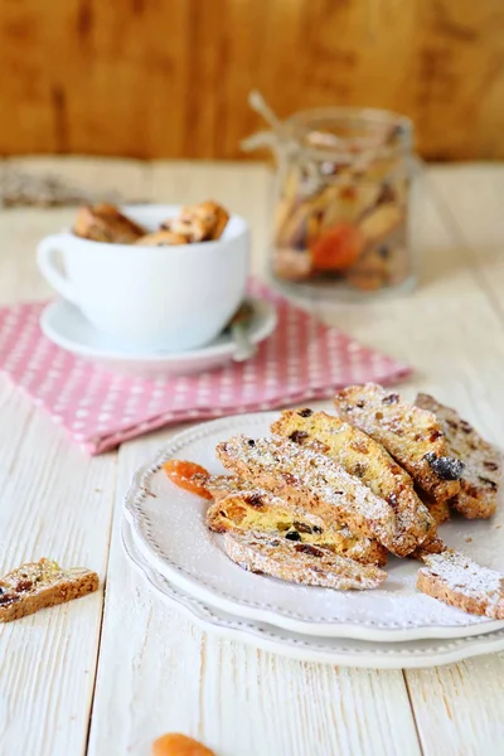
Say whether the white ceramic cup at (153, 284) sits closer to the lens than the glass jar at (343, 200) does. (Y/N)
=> Y.
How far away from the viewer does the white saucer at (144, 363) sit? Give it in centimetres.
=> The distance between the lens and the white saucer at (144, 363) is 87.9 cm.
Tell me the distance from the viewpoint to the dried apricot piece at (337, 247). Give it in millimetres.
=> The estimated depth of the dried apricot piece at (337, 247) from the camera is 1032 mm.
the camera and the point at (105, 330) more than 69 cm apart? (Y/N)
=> Y.
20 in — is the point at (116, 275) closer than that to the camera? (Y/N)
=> N.
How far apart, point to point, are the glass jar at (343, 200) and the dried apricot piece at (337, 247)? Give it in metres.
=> Going straight from the glass jar at (343, 200) to the dried apricot piece at (337, 247) covers 0.031 m.
